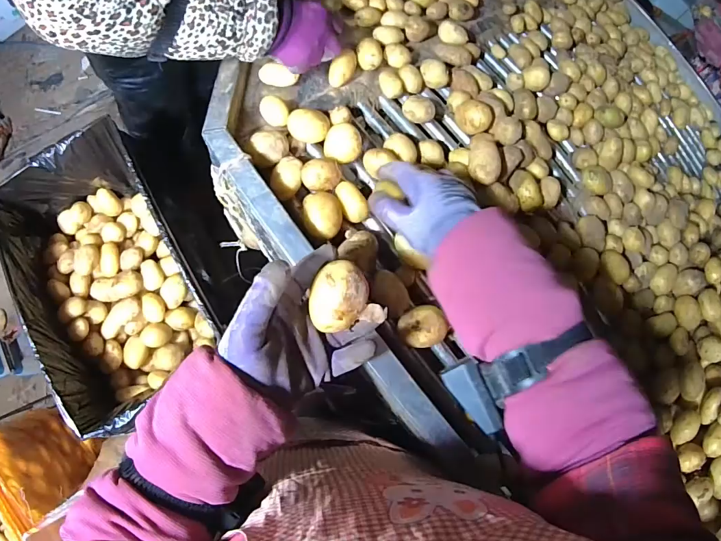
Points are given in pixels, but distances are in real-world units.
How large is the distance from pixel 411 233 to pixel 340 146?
0.485 feet

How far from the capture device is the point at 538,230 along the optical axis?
1.627 feet

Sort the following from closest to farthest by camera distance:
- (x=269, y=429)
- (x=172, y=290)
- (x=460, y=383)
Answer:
(x=269, y=429) → (x=460, y=383) → (x=172, y=290)

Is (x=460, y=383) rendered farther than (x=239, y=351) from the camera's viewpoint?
Yes

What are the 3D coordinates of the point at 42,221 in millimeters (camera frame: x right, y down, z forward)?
(-556, -69, 582)

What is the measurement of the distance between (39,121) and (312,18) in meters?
1.257

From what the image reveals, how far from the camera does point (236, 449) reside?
0.915ft

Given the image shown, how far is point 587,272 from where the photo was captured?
49.9 centimetres

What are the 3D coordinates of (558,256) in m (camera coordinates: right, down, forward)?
(0.255, -0.011, 0.500)

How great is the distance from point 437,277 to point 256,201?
186 mm

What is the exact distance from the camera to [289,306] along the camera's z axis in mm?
341

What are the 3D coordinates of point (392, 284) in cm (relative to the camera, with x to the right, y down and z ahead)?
(3.2, 1.4, 42.7)

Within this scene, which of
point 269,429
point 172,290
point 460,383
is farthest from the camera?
point 172,290

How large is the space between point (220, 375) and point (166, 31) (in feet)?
1.007

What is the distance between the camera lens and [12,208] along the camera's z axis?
515 millimetres

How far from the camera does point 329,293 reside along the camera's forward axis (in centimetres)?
33.7

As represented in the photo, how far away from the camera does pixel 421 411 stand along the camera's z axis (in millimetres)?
387

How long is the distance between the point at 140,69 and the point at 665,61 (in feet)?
3.409

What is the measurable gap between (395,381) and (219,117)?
0.326 m

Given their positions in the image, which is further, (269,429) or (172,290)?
(172,290)

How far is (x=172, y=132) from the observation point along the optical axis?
0.820 m

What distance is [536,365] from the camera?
11.74 inches
